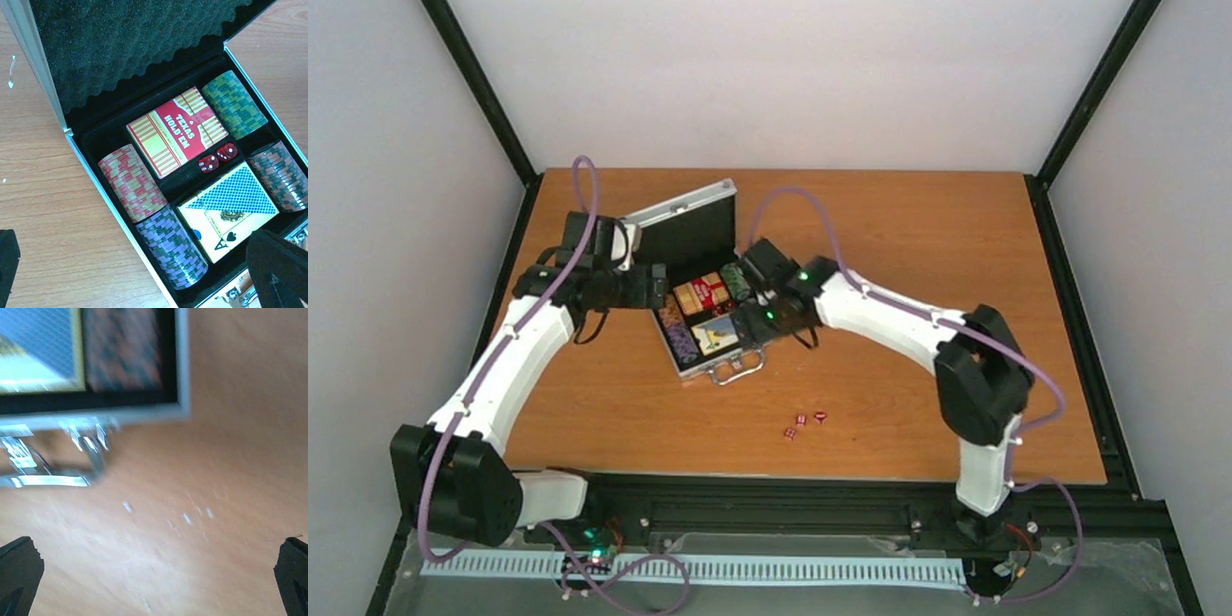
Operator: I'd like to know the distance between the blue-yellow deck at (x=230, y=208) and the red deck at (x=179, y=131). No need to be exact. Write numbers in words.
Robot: nine centimetres
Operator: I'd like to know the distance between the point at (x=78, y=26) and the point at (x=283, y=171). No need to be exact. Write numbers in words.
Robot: twenty-four centimetres
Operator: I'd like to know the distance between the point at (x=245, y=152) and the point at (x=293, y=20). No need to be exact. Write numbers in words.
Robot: twenty-two centimetres
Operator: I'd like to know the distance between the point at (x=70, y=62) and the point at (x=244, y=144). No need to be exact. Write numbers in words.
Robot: twenty-two centimetres
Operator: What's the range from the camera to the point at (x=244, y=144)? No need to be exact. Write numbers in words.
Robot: twenty-nine centimetres
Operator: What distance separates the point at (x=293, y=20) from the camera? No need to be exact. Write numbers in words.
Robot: thirty-six centimetres
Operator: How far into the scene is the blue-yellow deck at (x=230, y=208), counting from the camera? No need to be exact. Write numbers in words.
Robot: twenty-six centimetres
